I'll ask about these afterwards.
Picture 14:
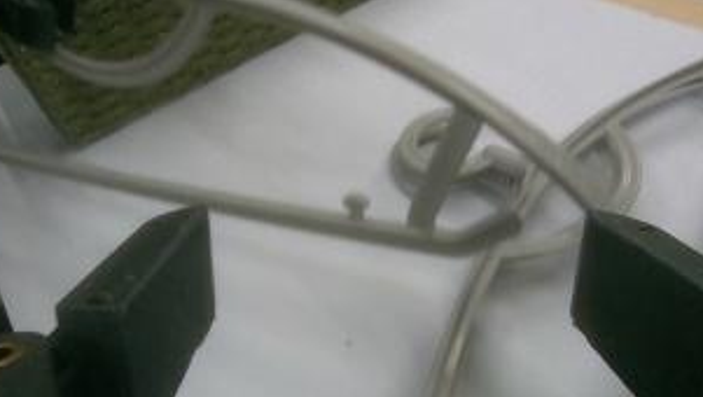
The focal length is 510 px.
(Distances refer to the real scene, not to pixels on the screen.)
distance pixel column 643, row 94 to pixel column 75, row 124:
15 in
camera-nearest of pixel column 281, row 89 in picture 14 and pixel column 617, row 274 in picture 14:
pixel column 617, row 274 in picture 14
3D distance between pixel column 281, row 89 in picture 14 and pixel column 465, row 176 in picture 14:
7 in
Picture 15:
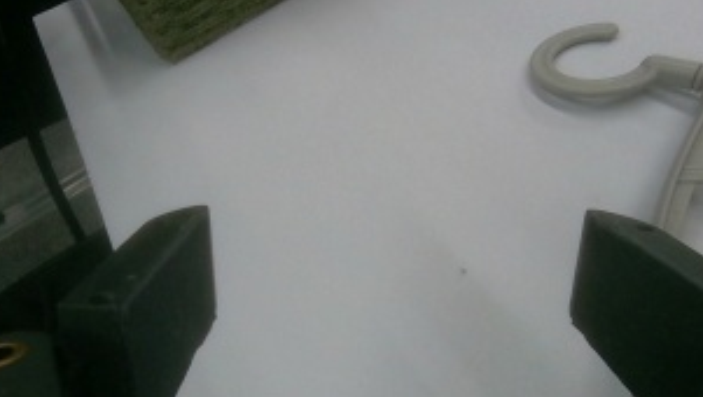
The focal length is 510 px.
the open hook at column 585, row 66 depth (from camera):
10 in
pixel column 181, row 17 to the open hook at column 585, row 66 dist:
10 in
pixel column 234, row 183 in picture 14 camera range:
13 in
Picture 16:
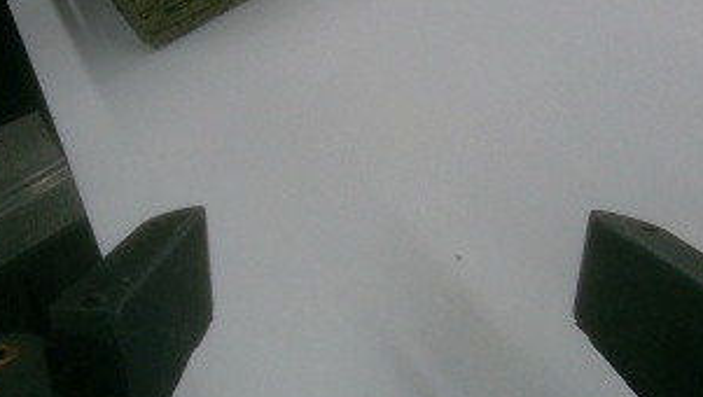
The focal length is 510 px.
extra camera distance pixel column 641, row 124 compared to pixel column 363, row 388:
2 in
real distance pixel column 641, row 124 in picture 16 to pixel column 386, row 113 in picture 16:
5 in
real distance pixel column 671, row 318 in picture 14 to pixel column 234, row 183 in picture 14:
11 in
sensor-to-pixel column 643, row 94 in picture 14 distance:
12 in
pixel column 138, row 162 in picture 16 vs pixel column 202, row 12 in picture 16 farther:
pixel column 202, row 12 in picture 16
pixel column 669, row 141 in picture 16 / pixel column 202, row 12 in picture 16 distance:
12 in
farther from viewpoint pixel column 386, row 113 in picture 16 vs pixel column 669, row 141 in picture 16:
pixel column 386, row 113 in picture 16
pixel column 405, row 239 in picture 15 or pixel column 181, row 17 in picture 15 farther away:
pixel column 181, row 17 in picture 15
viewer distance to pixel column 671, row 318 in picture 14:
3 in
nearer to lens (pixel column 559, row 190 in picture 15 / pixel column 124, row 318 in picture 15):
pixel column 124, row 318 in picture 15
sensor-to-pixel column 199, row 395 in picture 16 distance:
8 in
